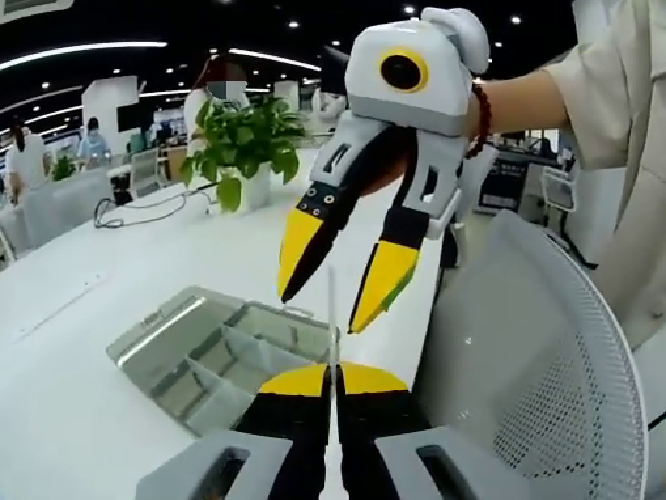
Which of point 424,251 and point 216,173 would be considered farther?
point 216,173

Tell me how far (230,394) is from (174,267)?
0.349 m

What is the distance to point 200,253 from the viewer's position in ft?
1.686

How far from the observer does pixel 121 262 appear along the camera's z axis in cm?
48.1

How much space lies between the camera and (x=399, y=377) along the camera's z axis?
0.847 feet

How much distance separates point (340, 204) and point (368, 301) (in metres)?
0.060

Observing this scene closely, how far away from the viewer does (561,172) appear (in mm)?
1620

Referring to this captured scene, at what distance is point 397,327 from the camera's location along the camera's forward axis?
32.7cm

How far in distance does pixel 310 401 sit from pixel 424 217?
10.2 centimetres

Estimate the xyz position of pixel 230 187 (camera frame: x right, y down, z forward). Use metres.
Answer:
(-0.256, -0.155, 0.647)

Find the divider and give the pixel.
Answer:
(331, 323)

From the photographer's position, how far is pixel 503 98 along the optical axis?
18.9cm

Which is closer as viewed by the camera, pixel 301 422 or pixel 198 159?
pixel 301 422

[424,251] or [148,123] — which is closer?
[424,251]

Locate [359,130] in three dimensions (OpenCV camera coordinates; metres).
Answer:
(0.017, -0.078, 0.168)

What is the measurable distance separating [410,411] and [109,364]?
36.7cm

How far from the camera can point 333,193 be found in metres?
0.155

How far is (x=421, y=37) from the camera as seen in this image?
0.347ft
